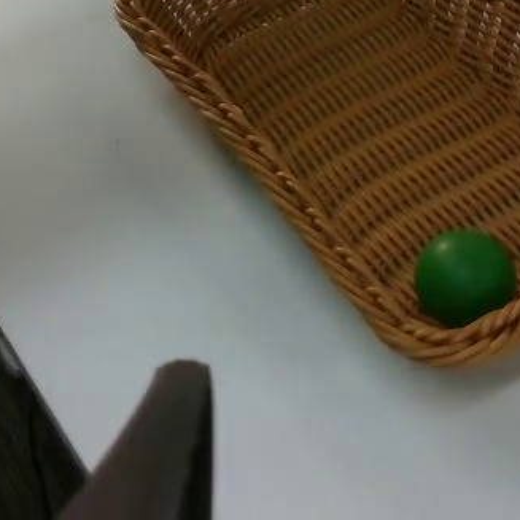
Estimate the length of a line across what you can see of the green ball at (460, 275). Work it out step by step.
Actual size ≈ 4.3 cm
Edges: (418, 297), (507, 252)
Apparent size = √((507 - 418)² + (297 - 252)²) = 100 px
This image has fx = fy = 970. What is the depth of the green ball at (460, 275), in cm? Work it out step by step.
Depth = focal length · actual size / apparent size = 970 · 4.3 / 100 = 41.7 cm
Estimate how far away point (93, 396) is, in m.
0.430
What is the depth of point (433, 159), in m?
0.506
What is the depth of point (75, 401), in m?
0.429
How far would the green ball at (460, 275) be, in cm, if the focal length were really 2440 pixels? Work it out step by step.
Depth = focal length · actual size / apparent size = 2440 · 4.3 / 100 = 104.9 cm
